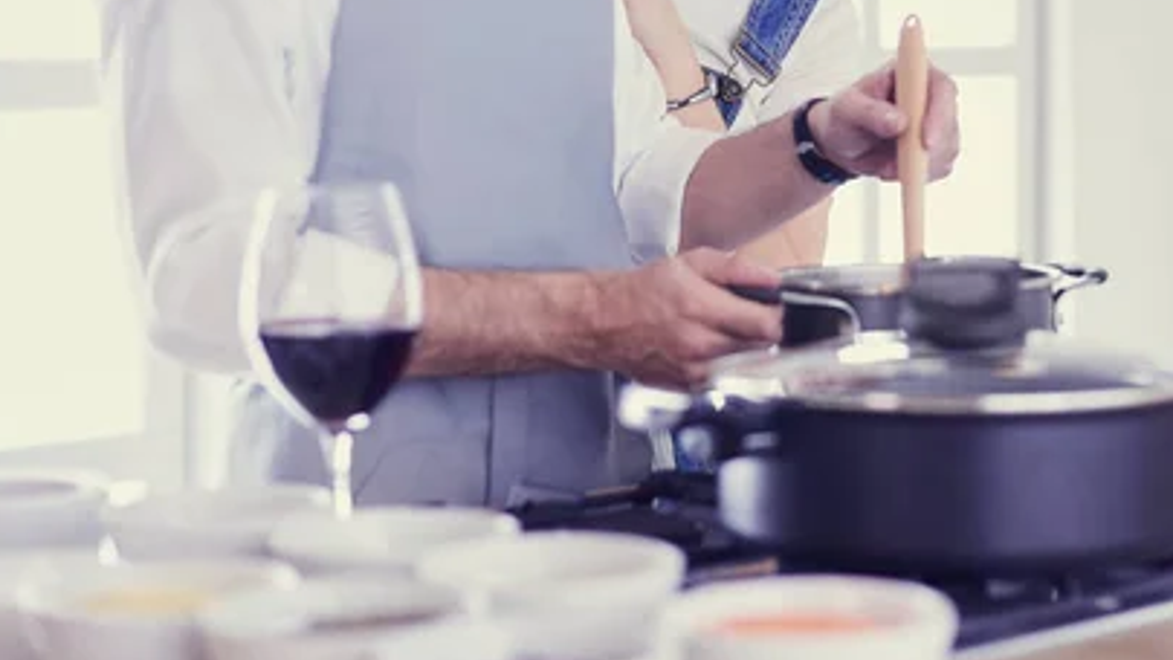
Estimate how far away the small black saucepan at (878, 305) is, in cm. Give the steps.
Edges: (751, 300), (1108, 279)
Real span ≈ 21.7 cm
Span in the image = √((1108 − 751)² + (300 − 279)²) = 358 px
Focal length ≈ 2590 px
Distance = focal length × real span / span in the image = 2590 × 21.7 / 358 = 157.0 cm
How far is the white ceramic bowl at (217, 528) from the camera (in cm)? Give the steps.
Edges: (109, 513), (328, 508)
Real span ≈ 11.4 cm
Span in the image = √((328 − 109)² + (513 − 508)²) = 219 px
Distance = focal length × real span / span in the image = 2590 × 11.4 / 219 = 134.8 cm
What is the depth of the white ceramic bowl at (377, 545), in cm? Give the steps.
Edges: (269, 539), (518, 532)
Real span ≈ 12.5 cm
Span in the image = √((518 − 269)² + (539 − 532)²) = 249 px
Distance = focal length × real span / span in the image = 2590 × 12.5 / 249 = 130.0 cm
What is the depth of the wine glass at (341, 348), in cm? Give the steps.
Edges: (337, 184), (337, 513)
Real span ≈ 16.8 cm
Span in the image = 513 − 184 = 329 px
Distance = focal length × real span / span in the image = 2590 × 16.8 / 329 = 132.3 cm
